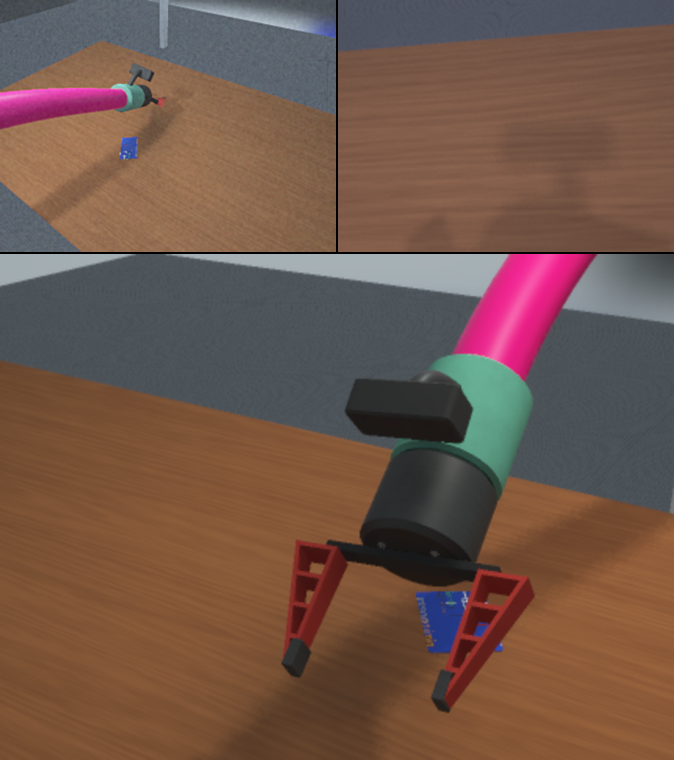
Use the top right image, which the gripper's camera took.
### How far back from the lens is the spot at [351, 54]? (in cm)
44.6

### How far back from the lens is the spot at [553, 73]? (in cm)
37.8

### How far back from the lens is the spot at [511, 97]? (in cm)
34.9

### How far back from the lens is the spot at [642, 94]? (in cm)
33.9

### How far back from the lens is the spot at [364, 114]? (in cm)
34.4

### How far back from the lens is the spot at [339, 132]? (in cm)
32.4

